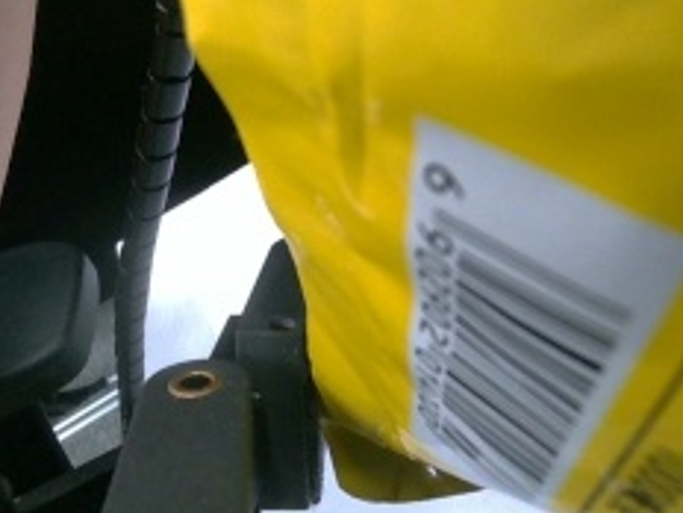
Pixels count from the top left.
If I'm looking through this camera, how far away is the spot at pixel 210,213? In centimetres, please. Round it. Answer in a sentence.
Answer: The camera is separated from the spot at pixel 210,213 by 39 centimetres.
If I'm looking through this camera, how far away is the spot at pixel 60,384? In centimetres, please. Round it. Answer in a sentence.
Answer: The camera is separated from the spot at pixel 60,384 by 26 centimetres.
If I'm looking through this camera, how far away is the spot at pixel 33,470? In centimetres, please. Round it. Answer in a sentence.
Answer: The camera is separated from the spot at pixel 33,470 by 32 centimetres.
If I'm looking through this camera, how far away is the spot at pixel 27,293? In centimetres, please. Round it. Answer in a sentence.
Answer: The camera is separated from the spot at pixel 27,293 by 28 centimetres.
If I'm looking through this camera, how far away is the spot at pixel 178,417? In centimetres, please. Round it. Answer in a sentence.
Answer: The camera is separated from the spot at pixel 178,417 by 8 centimetres.
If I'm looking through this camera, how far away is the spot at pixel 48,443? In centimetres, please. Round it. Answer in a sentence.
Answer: The camera is separated from the spot at pixel 48,443 by 32 centimetres.
